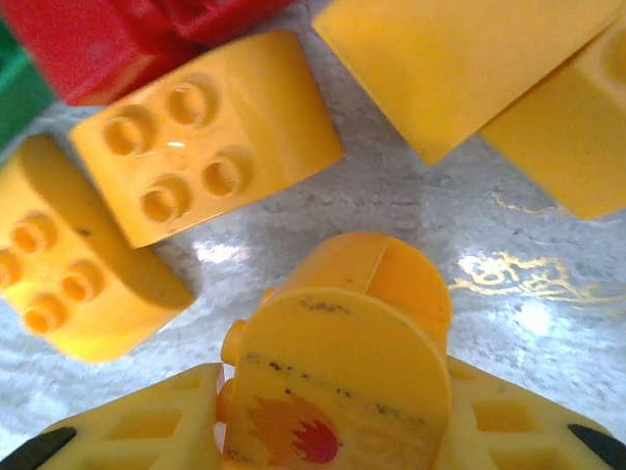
From the lens, the point at [106, 415] is about 7 cm away.
From the viewpoint of this photo, the point at [129, 274] is 11 cm away.
Between the point at [343, 360] and the point at [112, 187], the one that lies farther from the camera is the point at [112, 187].
From where the picture was taken, the point at [439, 292] is about 8 cm away.
The estimated depth of the point at [23, 10] from the camera is 7 cm.
